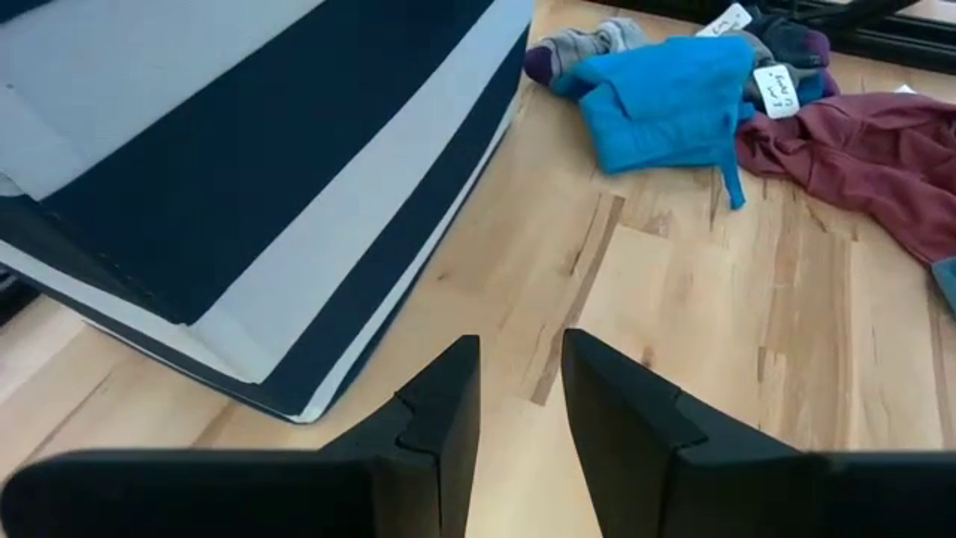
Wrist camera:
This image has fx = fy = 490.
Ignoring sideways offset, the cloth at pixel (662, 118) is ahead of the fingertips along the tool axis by three hundred twenty-seven millimetres.
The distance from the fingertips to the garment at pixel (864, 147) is four hundred thirty-two millimetres.
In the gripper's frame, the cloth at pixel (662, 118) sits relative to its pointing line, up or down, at forty millimetres up.
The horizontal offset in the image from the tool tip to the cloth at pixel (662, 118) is one hundred thirty-nine millimetres to the right.
